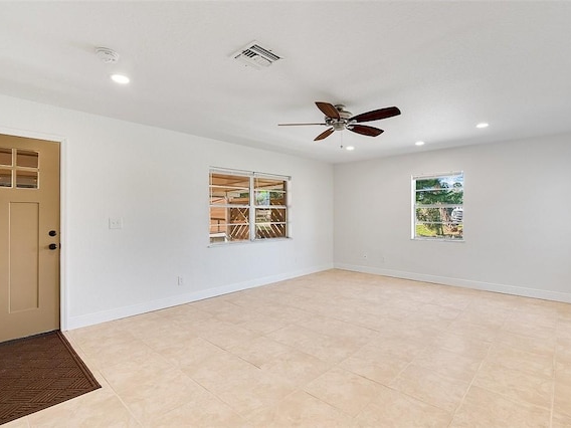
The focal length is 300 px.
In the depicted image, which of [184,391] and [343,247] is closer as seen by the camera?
[184,391]

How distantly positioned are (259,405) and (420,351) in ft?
5.37

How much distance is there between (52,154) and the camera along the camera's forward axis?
350 centimetres

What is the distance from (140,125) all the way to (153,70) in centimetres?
172

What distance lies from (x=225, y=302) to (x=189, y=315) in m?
0.65

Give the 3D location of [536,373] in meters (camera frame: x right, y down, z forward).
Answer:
(2.03, 1.28, 2.37)

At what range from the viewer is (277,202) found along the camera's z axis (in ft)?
20.2

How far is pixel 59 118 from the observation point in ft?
11.5

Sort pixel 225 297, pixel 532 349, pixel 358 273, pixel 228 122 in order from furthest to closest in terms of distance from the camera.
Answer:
pixel 358 273 → pixel 225 297 → pixel 228 122 → pixel 532 349

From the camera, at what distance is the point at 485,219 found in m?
5.04

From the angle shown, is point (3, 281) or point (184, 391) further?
point (3, 281)

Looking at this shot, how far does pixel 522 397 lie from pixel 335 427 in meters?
1.39

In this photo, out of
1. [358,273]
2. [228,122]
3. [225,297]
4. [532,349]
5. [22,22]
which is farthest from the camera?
[358,273]

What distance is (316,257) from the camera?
677 centimetres

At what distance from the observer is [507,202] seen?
4.82 m

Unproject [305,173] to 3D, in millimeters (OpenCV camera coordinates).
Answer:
(433, -882, 6493)

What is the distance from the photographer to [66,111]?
11.6 ft

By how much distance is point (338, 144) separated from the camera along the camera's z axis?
5.07 m

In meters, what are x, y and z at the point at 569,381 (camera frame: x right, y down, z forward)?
(2.18, 1.28, 2.25)

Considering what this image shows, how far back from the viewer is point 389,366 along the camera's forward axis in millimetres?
2537

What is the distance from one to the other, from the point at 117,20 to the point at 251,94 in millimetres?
1336

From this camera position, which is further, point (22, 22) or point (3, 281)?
point (3, 281)

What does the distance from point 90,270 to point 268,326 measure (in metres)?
2.22
